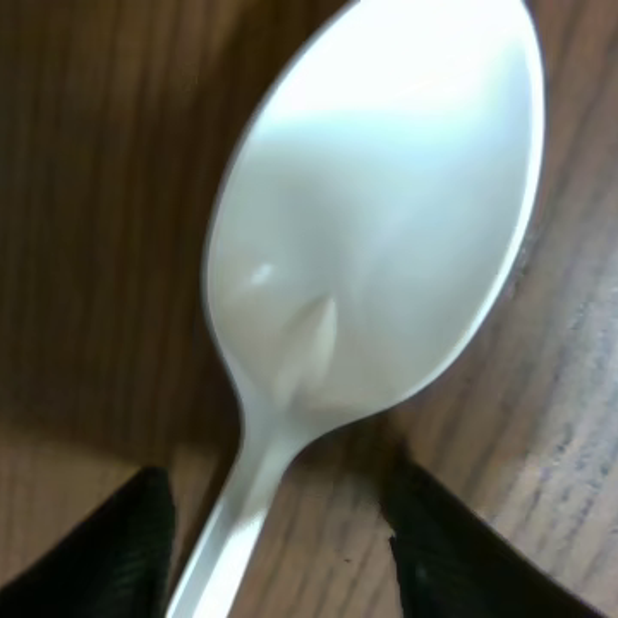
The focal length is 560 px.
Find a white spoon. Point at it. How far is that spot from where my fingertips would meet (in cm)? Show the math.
Where the fingertips would meet: at (272, 511), depth ≈ 9.5 cm
White spoon: at (375, 205), depth ≈ 7.8 cm
Ahead = object depth - fingertip depth = 7.8 - 9.5 = -1.7 cm
Right of the fingertips ≈ 1.4 cm
Down from the fingertips ≈ -4.9 cm
Straight-line distance = √(ahead² + right² + down²) = √((-1.7)² + 1.4² + (-4.9)²) = 5.4 cm
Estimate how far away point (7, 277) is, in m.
0.097
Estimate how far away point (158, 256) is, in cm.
9.0
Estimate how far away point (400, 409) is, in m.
0.091
